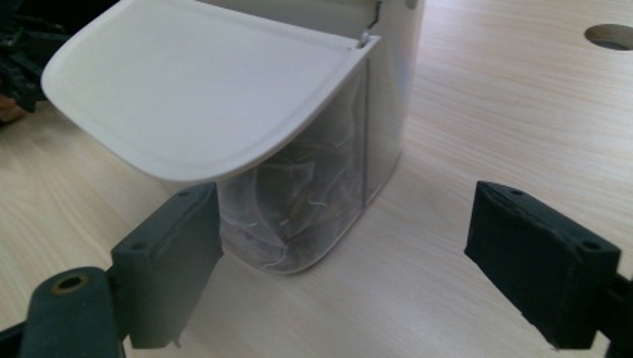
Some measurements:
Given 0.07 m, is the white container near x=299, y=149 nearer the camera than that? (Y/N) N
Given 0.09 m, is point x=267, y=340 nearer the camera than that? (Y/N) N
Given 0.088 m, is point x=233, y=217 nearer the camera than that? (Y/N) N
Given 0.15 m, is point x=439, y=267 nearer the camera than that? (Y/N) N
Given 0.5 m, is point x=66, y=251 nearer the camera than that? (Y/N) Y
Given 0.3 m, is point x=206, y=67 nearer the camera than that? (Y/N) Y
